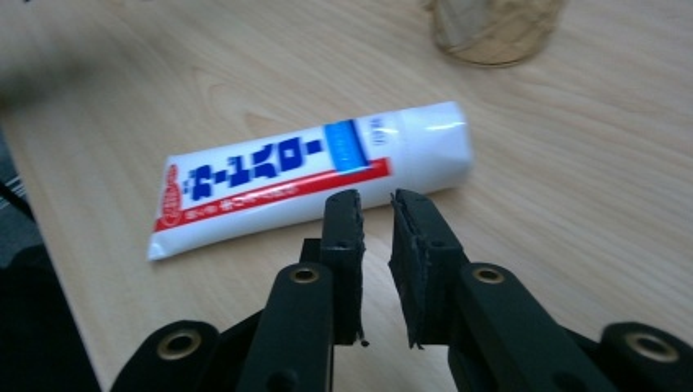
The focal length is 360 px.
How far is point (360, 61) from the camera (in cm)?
22.8
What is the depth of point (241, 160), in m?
0.162
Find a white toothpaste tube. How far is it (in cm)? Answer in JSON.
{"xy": [244, 188], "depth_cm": 15.6}
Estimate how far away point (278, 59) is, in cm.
24.1
